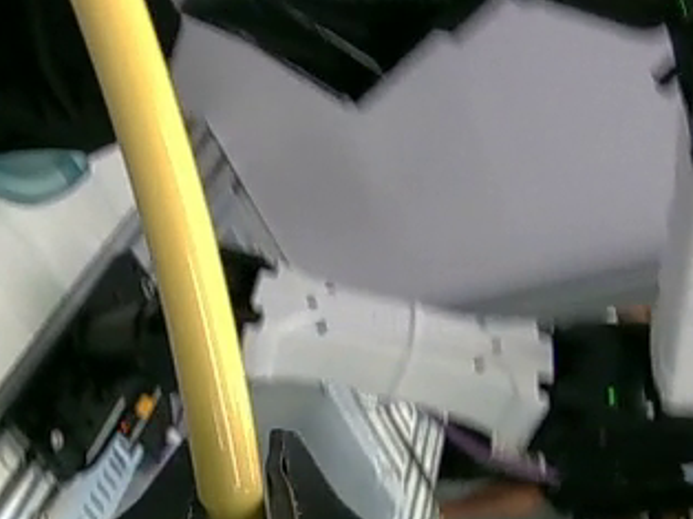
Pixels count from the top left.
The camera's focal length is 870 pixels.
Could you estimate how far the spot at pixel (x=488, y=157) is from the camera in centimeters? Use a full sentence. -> The spot at pixel (x=488, y=157) appears at a camera distance of 82.7 centimeters.
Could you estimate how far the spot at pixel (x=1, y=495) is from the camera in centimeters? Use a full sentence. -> The spot at pixel (x=1, y=495) appears at a camera distance of 51.6 centimeters.
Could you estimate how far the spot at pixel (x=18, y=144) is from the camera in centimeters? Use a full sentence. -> The spot at pixel (x=18, y=144) appears at a camera distance of 51.3 centimeters.
